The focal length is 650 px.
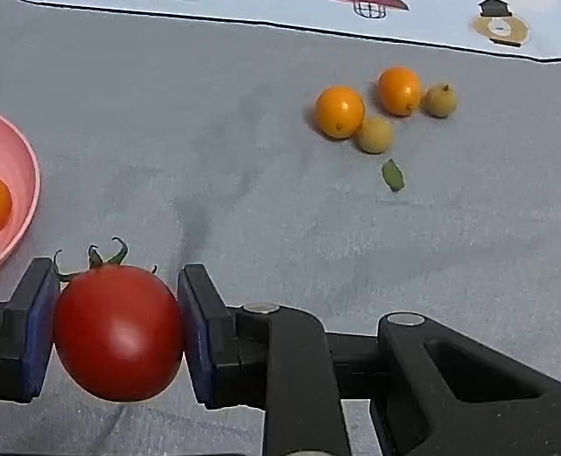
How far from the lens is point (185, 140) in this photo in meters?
0.47

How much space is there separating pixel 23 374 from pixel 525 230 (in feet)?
1.34

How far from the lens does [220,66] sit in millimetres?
537

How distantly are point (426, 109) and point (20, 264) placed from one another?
0.33 meters

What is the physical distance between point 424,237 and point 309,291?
9.2 centimetres

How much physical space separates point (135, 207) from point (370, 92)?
227 mm

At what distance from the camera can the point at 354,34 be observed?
588 mm

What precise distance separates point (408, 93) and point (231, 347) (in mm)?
427

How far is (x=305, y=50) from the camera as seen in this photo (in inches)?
22.27

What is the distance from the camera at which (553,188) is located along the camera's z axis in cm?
47.2

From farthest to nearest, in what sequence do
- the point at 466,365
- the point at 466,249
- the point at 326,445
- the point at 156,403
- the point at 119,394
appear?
the point at 466,249
the point at 156,403
the point at 119,394
the point at 466,365
the point at 326,445

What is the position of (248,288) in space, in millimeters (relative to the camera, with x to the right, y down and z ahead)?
(-18, 35, 386)

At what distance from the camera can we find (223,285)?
384mm

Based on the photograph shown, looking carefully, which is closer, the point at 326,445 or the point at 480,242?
the point at 326,445

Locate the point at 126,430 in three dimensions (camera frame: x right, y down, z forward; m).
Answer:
(-0.072, 0.103, 0.313)

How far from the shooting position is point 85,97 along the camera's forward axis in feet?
1.62

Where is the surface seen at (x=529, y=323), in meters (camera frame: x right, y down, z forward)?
(0.158, 0.063, 0.388)

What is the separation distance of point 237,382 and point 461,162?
41.4cm

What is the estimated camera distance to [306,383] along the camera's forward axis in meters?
0.08

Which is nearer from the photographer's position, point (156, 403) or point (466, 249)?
point (156, 403)

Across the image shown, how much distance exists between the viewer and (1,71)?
503mm

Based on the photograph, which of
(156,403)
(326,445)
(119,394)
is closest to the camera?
(326,445)

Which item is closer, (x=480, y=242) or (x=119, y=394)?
(x=119, y=394)
